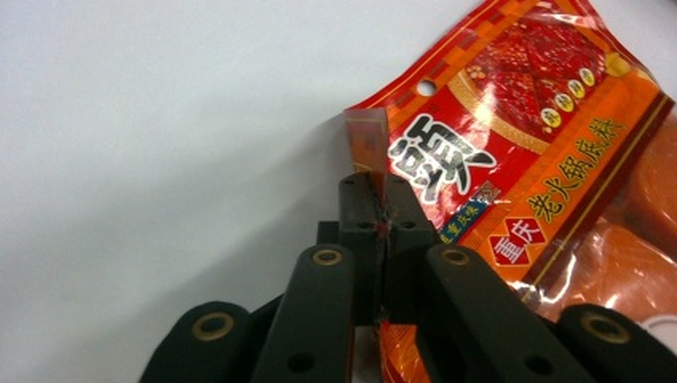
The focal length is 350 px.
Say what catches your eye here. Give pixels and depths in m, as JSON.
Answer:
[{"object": "red sauce packet", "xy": [513, 134], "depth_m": 0.130}]

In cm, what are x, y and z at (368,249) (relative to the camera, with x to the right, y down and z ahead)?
(0.7, 1.3, 7.7)

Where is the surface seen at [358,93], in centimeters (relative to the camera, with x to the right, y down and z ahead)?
(0.9, -4.0, 14.0)

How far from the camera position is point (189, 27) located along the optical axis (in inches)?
5.51

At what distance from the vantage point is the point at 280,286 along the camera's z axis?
0.346ft

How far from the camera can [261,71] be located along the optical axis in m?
0.137

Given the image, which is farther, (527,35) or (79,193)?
(527,35)

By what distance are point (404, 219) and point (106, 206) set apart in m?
0.091

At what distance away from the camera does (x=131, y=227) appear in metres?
0.105

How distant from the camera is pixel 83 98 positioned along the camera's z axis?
120 mm

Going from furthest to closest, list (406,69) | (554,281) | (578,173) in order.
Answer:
(406,69) → (578,173) → (554,281)

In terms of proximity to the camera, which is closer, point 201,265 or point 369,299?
point 369,299

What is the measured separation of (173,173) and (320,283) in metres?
0.076

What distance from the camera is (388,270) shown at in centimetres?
7.7

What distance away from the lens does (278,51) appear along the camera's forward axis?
0.142 m

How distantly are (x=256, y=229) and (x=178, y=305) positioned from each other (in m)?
0.031

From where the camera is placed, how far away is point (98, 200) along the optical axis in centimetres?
10.7

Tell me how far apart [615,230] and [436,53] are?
96 mm
